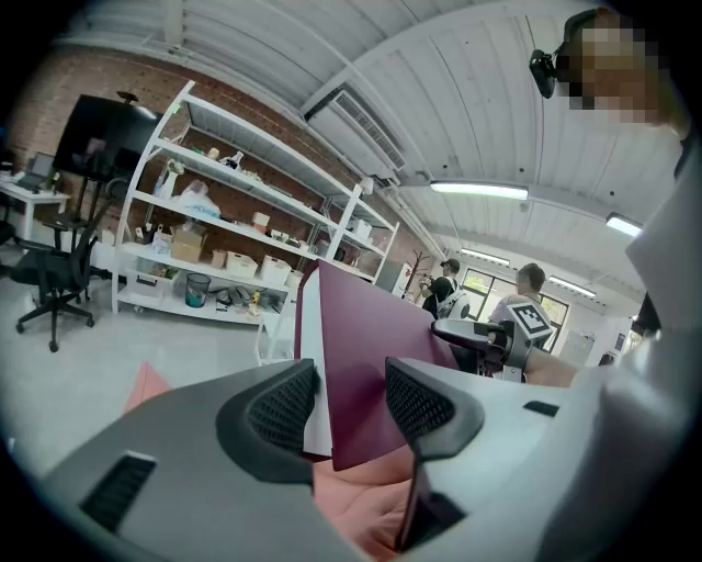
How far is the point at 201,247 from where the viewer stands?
1148mm

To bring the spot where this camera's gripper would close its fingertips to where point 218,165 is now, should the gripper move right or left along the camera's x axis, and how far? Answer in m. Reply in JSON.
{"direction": "left", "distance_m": 1.097}

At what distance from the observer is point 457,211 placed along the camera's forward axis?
2.950 meters

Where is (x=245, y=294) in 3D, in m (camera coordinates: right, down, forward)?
(-1.340, 0.273, 1.880)

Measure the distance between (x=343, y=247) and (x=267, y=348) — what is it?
1.953 meters

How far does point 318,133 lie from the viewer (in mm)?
1906

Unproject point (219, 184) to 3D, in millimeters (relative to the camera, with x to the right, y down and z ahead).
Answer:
(-1516, -1028, 1479)

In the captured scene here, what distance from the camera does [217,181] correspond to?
1.449 meters

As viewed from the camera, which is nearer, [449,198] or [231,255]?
[231,255]

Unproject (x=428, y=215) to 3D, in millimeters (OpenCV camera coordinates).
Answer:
(1953, -1450, 3790)

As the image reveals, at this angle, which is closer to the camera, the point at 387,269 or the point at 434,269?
the point at 387,269

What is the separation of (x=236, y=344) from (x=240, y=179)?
5.078 ft

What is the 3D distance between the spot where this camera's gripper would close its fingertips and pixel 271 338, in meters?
1.189

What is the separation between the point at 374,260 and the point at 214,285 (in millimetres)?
2824

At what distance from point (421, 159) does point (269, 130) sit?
2.036 meters

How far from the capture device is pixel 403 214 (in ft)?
11.146

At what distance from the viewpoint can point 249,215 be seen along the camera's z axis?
182.2 cm

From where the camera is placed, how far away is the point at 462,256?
5144 millimetres

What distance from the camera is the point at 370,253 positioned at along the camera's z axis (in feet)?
10.797

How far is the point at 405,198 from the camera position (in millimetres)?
3447

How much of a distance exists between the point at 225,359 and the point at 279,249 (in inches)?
60.04

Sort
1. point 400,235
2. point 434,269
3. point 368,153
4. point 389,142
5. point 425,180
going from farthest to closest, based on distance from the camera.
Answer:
point 434,269 → point 400,235 → point 425,180 → point 368,153 → point 389,142

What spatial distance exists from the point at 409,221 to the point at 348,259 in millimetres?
1791

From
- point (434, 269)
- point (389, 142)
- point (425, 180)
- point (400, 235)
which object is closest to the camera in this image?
point (389, 142)

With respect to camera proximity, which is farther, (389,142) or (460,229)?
(460,229)

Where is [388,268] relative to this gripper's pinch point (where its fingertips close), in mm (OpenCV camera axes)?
(790, -158, 3264)

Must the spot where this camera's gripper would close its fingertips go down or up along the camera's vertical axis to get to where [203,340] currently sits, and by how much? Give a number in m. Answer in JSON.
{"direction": "down", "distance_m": 0.576}
